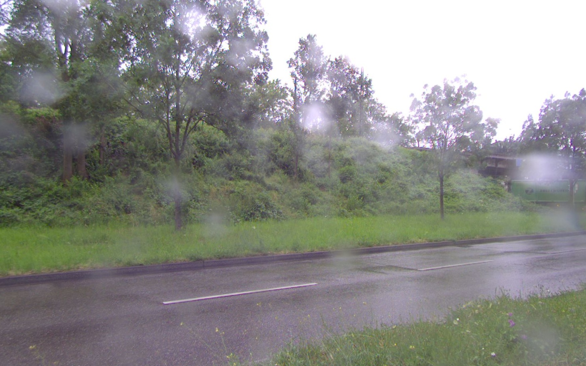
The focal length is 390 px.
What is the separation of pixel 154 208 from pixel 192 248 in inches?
274

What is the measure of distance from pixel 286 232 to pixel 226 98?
4.79 metres

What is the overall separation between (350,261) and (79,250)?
7.94 meters

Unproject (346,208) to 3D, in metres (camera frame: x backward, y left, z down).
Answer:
(-21.97, -2.93, 1.36)

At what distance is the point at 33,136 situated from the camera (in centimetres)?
1776

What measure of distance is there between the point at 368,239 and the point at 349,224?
2972 mm

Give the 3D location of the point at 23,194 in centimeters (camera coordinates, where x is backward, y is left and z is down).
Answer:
(-1444, 1043, 42)

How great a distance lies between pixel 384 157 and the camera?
3351 cm

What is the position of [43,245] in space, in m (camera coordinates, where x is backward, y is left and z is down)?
(-9.82, 6.56, 1.59)

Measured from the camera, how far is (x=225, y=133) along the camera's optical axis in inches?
502

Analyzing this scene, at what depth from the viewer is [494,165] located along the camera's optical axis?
180 feet

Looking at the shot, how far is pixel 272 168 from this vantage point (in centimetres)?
2375

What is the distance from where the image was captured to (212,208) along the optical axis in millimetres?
17319

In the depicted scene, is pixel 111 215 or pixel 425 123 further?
pixel 425 123

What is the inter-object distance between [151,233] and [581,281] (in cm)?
1071

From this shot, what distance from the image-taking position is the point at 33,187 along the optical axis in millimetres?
14673

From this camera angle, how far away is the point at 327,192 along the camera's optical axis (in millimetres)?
23188

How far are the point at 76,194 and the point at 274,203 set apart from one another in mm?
8699

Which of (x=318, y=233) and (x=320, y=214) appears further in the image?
(x=320, y=214)

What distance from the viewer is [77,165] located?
16.9 m

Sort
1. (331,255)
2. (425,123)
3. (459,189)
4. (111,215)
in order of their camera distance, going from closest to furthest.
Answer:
(331,255), (111,215), (425,123), (459,189)

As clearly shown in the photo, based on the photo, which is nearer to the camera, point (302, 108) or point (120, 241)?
point (120, 241)

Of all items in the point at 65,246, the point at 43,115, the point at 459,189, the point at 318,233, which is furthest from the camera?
the point at 459,189
